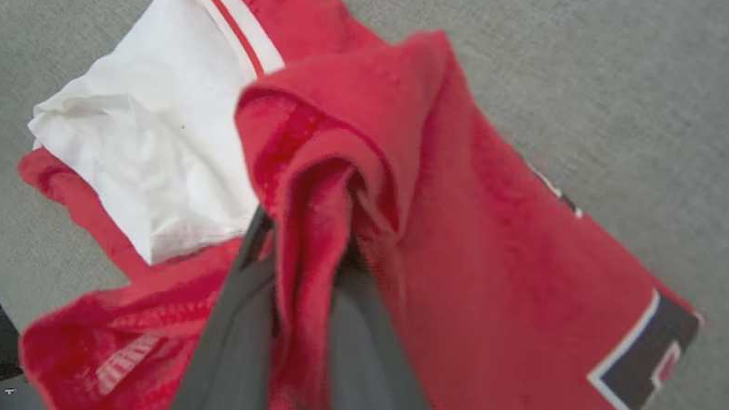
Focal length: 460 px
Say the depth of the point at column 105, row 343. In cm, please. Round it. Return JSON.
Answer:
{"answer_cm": 10}
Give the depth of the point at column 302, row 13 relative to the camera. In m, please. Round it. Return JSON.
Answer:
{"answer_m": 0.20}
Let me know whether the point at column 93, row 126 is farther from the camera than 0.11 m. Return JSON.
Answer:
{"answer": true}
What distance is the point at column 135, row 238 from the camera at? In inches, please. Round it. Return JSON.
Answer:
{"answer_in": 7}
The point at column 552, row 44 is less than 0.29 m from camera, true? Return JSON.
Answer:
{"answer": true}
